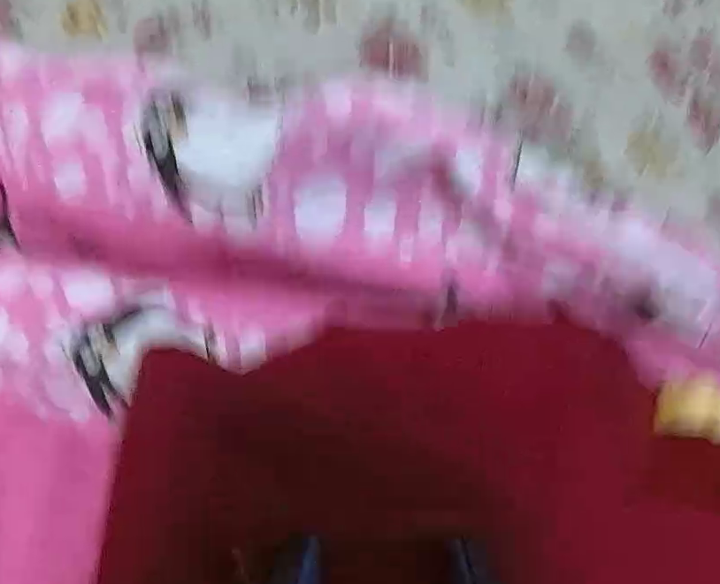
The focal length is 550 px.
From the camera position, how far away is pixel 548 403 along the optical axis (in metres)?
0.17

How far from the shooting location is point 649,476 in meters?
0.17

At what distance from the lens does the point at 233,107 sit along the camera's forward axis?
175mm

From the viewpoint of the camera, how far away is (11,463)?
127mm

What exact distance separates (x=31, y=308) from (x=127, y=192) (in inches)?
2.15

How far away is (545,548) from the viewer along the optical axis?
13.6cm

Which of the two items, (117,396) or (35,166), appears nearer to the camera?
(117,396)

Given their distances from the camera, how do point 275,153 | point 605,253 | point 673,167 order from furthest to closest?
point 673,167 > point 605,253 > point 275,153

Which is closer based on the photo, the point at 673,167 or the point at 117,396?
the point at 117,396

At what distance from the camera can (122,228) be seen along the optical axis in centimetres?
18.4

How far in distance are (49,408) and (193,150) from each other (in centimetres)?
9.4

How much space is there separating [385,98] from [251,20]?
77 mm

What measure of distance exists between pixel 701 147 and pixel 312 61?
18.1 cm

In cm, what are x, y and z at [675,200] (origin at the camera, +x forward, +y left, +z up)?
(21.4, -13.8, 4.8)

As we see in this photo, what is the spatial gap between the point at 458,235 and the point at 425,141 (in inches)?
1.54

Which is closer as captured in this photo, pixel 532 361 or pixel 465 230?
pixel 532 361

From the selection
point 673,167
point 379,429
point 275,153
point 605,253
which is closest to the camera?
point 379,429

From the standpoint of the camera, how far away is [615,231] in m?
0.19

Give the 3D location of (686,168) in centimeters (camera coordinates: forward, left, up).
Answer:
(21.7, -14.8, 6.5)

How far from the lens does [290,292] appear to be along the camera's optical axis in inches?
7.88

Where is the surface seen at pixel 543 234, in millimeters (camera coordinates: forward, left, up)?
(198, -68, 24)

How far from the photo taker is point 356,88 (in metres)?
0.18

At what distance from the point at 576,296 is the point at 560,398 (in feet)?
0.16
